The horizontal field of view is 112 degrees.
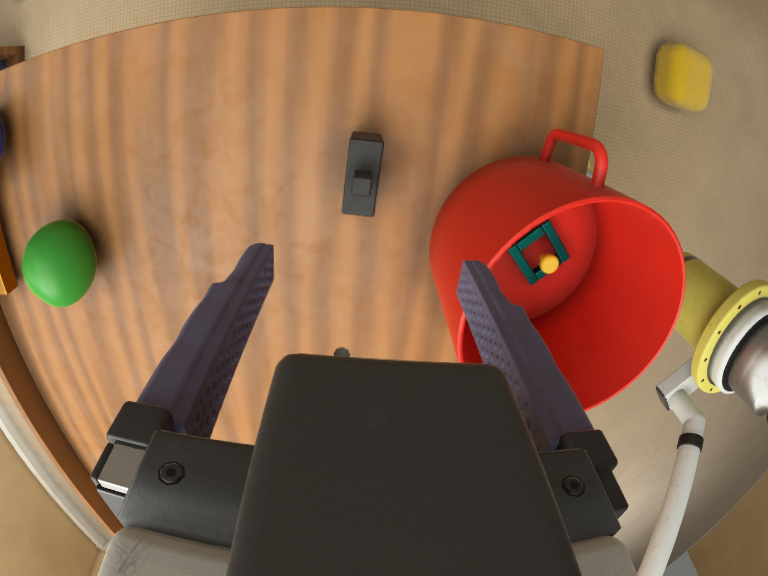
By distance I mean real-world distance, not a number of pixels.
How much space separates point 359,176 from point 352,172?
29mm

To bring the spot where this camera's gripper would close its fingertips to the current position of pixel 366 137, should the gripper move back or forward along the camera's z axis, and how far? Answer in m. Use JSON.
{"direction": "forward", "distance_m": 0.163}

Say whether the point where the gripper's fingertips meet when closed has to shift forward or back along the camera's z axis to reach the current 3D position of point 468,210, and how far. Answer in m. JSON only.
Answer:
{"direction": "forward", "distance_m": 0.171}

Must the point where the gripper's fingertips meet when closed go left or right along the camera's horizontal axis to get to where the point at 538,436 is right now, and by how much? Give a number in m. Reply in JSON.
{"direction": "right", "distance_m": 0.044}

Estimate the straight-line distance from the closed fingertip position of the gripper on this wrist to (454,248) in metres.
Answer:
0.179

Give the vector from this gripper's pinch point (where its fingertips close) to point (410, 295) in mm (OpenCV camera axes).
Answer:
(39, 17, 299)

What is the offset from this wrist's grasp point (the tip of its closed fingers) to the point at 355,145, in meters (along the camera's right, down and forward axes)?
(-0.017, -0.113, 0.152)

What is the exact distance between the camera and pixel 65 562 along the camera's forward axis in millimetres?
1883

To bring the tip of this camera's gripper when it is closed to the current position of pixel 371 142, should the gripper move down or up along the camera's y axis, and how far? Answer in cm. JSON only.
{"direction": "up", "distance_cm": 11.6}

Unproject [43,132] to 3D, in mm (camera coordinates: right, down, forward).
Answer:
(-427, -195, 335)

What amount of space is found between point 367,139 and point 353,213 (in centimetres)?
6.8

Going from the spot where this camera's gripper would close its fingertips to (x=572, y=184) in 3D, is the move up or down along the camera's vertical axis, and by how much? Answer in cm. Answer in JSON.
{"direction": "up", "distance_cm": 7.2}

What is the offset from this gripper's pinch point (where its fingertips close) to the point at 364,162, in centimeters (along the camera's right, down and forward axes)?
(-1.0, -10.0, 15.9)

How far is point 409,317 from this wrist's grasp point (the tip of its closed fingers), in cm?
32.0

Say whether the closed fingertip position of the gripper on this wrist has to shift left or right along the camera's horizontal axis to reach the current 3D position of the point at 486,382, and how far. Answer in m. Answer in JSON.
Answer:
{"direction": "right", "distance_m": 0.020}

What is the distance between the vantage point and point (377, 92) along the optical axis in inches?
14.03

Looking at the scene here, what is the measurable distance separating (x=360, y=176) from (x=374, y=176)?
0.031 meters

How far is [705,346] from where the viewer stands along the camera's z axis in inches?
14.38

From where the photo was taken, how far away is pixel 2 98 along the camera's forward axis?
0.987ft

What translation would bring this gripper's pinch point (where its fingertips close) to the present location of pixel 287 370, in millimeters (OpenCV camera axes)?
(-5, 18, -122)
